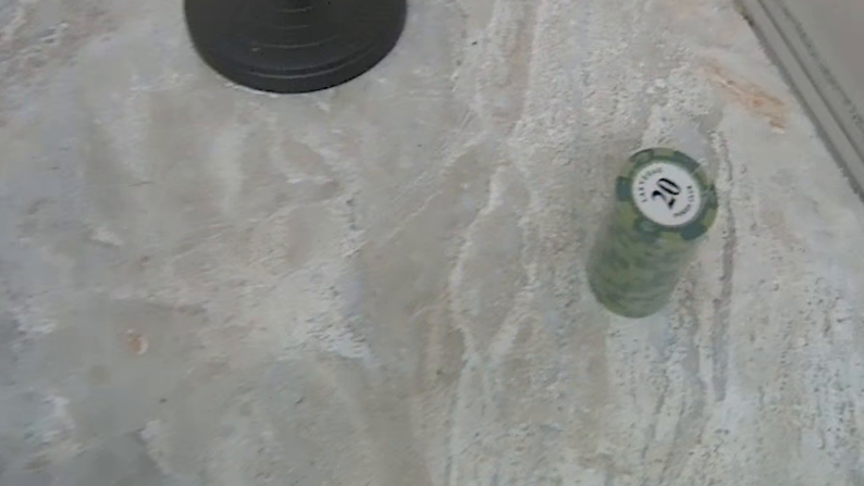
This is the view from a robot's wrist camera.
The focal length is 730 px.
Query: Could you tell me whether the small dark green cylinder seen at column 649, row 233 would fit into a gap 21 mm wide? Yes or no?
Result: No
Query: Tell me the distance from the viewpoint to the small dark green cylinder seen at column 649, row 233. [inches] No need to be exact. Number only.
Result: 11
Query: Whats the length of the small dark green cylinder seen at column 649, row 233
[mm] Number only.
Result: 73
